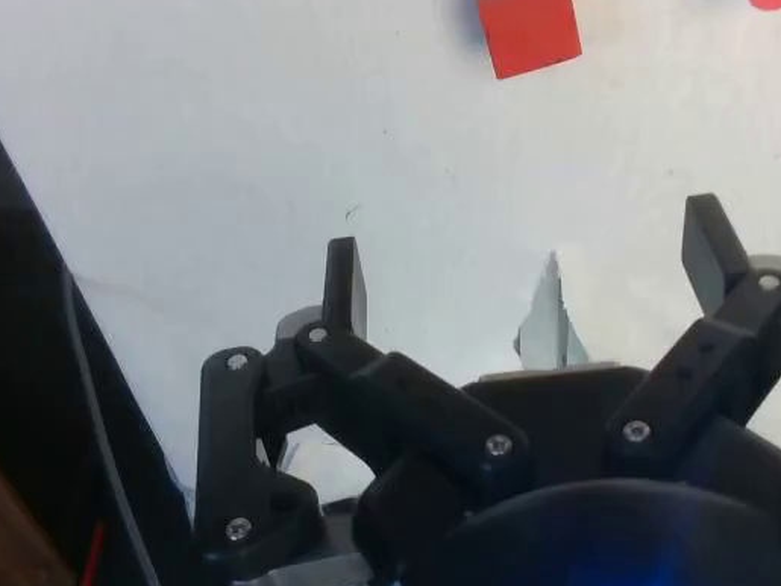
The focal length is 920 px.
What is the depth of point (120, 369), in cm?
81.5
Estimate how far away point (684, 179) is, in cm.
64.4
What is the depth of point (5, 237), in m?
1.448
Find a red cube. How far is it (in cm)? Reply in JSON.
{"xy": [528, 23], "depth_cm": 50.8}
